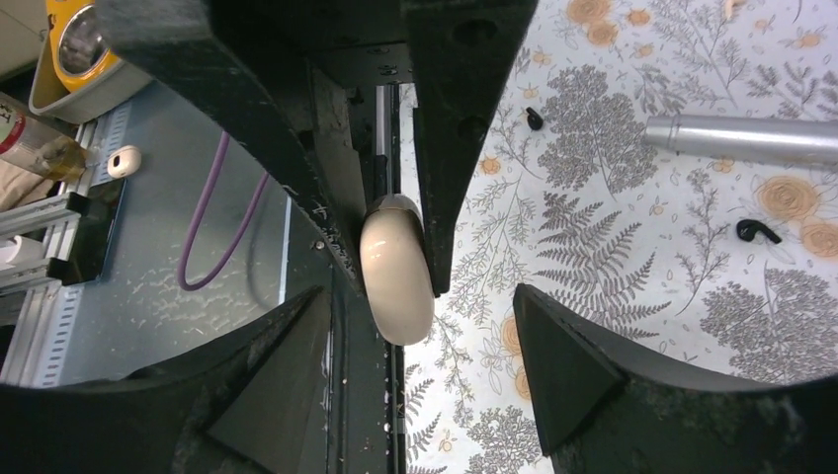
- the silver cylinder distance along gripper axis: 20.2 centimeters
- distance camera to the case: 14.3 centimeters
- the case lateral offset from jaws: Left by 0.8 centimeters
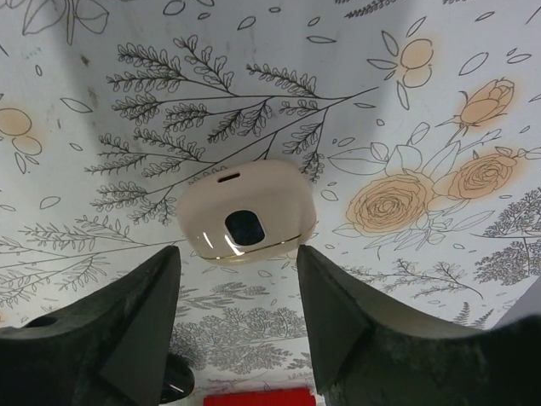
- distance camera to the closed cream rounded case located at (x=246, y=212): 13.4 centimeters
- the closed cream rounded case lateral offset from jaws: Right by 0.3 centimeters
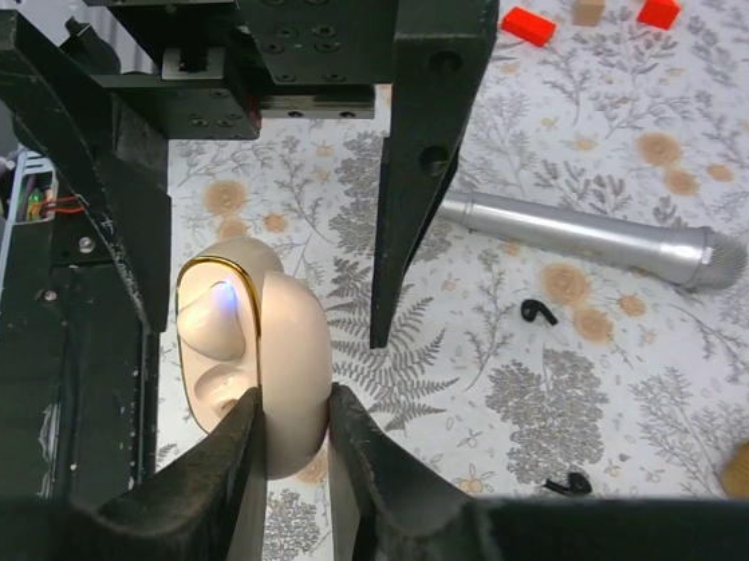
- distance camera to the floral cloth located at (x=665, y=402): 43.1 centimeters
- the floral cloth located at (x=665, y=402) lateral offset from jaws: Right by 27.4 centimeters
